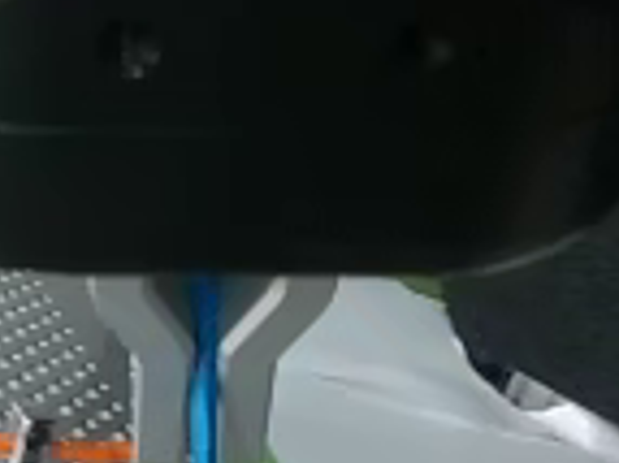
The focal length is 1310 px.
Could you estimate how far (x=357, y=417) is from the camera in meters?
0.725

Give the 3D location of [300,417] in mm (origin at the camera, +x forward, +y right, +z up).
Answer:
(686, -4, -97)

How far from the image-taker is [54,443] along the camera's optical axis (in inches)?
7.91

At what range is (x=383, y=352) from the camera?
0.859 metres

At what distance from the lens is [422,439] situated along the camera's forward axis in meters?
0.742

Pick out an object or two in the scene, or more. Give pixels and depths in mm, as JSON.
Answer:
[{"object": "orange-tipped clip", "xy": [88, 456], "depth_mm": 207}]

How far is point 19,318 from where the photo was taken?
0.667 m

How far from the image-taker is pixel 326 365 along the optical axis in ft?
2.576

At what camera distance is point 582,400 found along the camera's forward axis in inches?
35.50

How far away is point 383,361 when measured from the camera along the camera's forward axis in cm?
84.2

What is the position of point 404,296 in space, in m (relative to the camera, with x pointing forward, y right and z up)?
(0.990, 0.069, -0.048)
